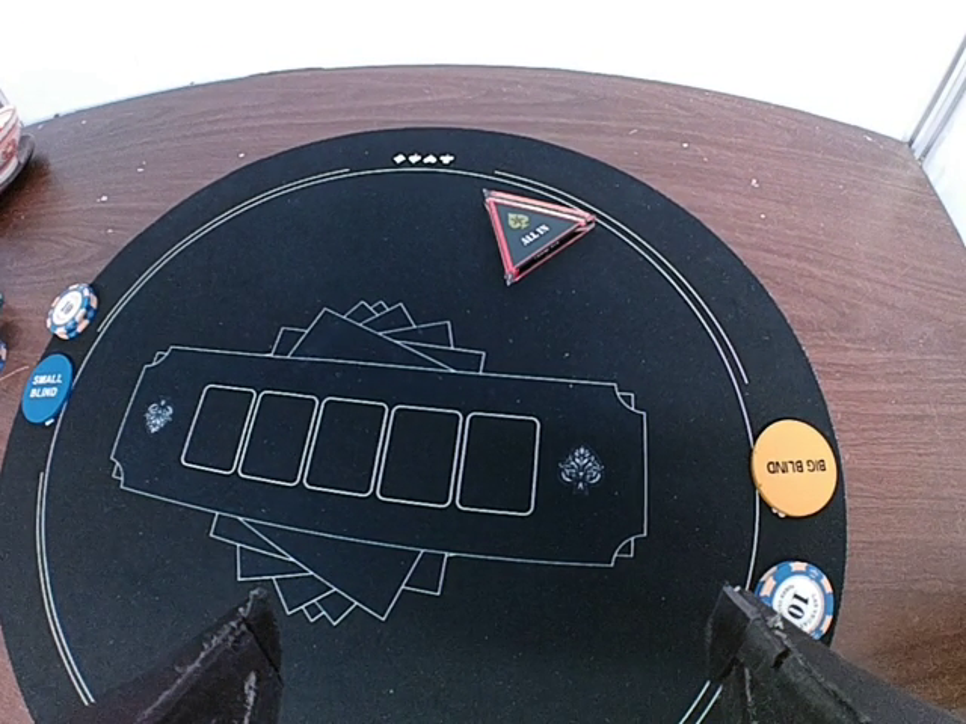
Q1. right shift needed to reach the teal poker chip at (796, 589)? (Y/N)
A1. Y

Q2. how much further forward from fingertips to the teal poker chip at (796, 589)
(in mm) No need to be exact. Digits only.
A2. 63

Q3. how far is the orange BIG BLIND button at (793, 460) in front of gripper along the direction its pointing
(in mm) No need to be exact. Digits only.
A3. 114

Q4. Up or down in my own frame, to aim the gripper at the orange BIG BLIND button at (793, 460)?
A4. down

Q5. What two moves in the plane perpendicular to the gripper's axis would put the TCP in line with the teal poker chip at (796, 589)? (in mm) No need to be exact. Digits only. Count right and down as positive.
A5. 132, 78

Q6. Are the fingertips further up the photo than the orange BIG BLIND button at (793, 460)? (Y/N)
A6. N

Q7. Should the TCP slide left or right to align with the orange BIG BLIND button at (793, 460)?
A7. right

